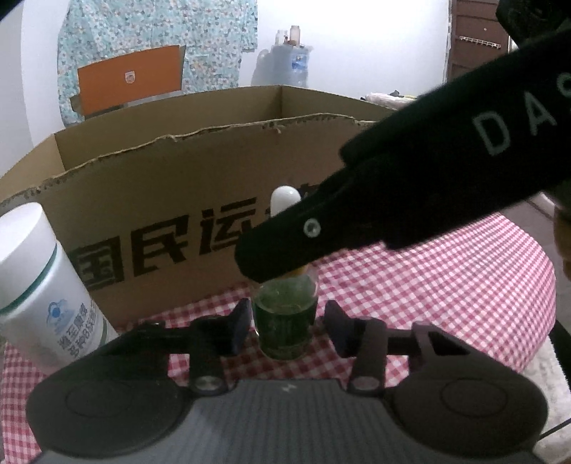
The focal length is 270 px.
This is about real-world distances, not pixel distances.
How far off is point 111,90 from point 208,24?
87.6cm

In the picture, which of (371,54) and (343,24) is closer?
(343,24)

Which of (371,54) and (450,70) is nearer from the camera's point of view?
(371,54)

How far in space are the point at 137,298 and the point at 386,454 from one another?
14.7cm

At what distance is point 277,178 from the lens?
0.141 meters

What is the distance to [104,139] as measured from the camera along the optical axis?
0.234 metres

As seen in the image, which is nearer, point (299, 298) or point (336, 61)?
point (299, 298)

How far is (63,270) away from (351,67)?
2.218 metres

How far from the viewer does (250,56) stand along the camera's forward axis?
4.640 ft

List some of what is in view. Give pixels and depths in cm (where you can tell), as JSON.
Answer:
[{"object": "small dropper bottle", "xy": [285, 320], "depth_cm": 11.4}, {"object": "cardboard box", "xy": [179, 171], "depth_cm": 11.0}, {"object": "white pill bottle", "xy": [38, 286]}]

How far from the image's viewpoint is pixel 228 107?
290 millimetres

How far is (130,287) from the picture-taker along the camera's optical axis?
13.1 centimetres

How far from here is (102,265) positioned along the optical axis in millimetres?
113

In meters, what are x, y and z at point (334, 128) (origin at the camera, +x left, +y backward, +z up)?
(-0.025, -0.138, 0.065)

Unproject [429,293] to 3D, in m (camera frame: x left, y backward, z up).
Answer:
(-0.103, -0.175, -0.034)

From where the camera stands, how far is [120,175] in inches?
3.75

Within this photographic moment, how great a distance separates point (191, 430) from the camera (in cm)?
4.3

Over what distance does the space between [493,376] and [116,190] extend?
0.151 metres
